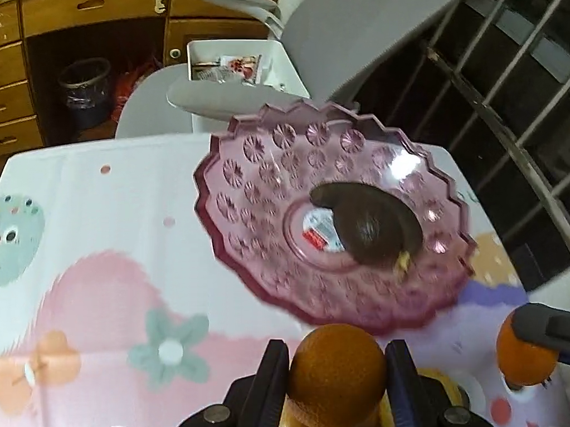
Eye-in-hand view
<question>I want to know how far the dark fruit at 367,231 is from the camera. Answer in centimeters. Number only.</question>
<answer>32</answer>
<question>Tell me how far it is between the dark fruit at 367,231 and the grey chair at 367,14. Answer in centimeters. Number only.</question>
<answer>46</answer>
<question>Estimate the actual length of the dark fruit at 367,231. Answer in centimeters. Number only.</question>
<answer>12</answer>
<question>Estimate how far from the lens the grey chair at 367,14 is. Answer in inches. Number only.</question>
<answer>19</answer>
